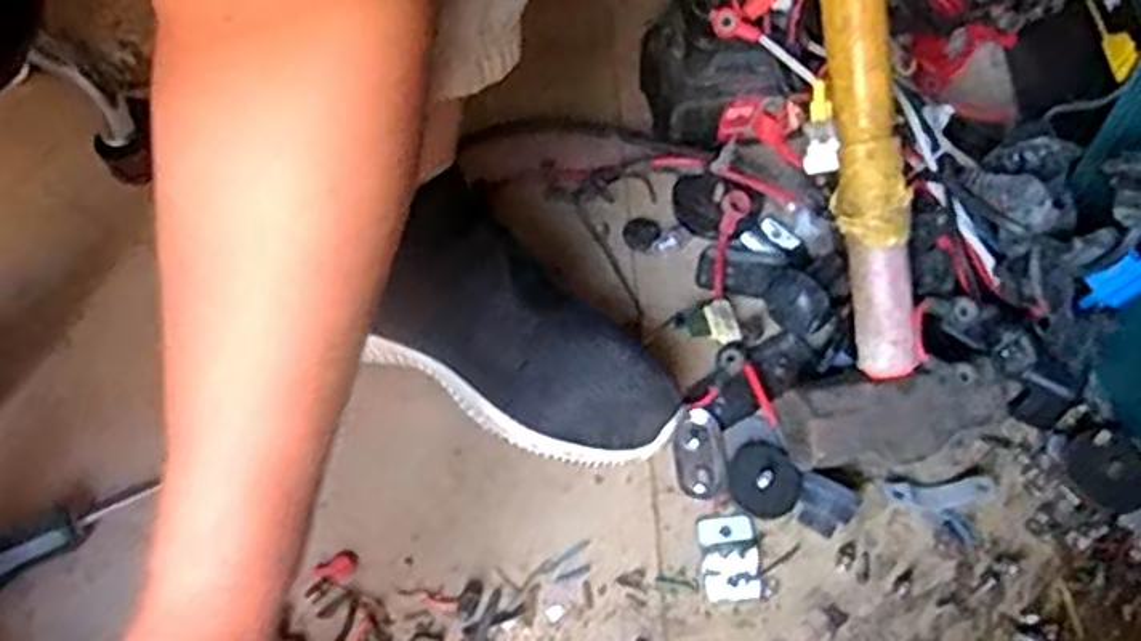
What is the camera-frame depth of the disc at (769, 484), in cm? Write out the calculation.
Edge pixels: (764, 440), (764, 519)
True span parallel to the image plane: about 4.2 cm
Apparent span = 519 - 440 = 79 px
Focal length: about 1010 px
Depth = focal length * true span / apparent span = 1010 * 4.2 / 79 = 53.7 cm
